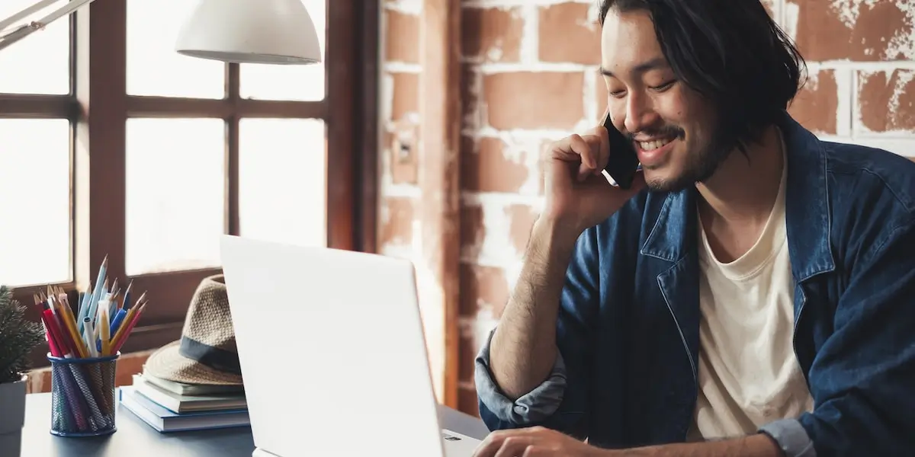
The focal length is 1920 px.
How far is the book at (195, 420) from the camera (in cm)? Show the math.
Edge pixels: (118, 399), (249, 425)
Actual size ≈ 17.1 cm
Apparent size = √((249 - 118)² + (425 - 399)²) = 134 px
Depth = focal length × actual size / apparent size = 1920 × 17.1 / 134 = 245.0 cm
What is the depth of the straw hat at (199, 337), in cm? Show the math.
Edge pixels: (211, 275), (210, 385)
Actual size ≈ 14.2 cm
Apparent size = √((211 - 210)² + (385 - 275)²) = 110 px
Depth = focal length × actual size / apparent size = 1920 × 14.2 / 110 = 247.9 cm
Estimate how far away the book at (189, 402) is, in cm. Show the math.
Edge pixels: (131, 384), (246, 408)
Actual size ≈ 14.9 cm
Apparent size = √((246 - 131)² + (408 - 384)²) = 117 px
Depth = focal length × actual size / apparent size = 1920 × 14.9 / 117 = 244.5 cm
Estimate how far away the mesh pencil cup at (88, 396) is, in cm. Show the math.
Edge pixels: (83, 358), (83, 437)
Actual size ≈ 9.8 cm
Apparent size = 437 - 358 = 79 px
Depth = focal length × actual size / apparent size = 1920 × 9.8 / 79 = 238.2 cm
